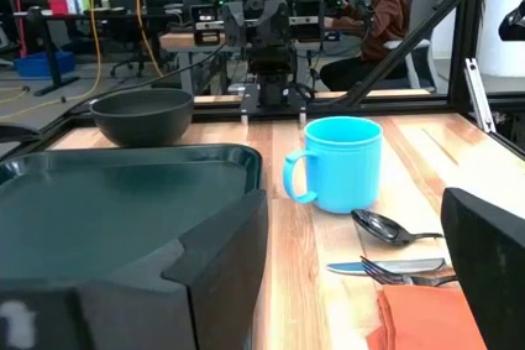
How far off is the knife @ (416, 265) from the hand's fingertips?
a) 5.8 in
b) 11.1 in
b)
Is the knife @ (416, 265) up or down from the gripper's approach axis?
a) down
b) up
a)
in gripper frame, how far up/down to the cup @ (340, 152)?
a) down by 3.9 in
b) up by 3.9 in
a)
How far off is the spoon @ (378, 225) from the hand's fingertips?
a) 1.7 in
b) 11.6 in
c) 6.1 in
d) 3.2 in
b)
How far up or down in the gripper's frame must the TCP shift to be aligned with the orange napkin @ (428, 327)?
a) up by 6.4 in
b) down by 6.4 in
b)
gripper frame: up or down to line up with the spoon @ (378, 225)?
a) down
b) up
a)
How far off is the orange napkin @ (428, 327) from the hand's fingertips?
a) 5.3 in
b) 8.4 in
b)
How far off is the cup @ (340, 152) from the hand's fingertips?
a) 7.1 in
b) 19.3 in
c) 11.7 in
c)
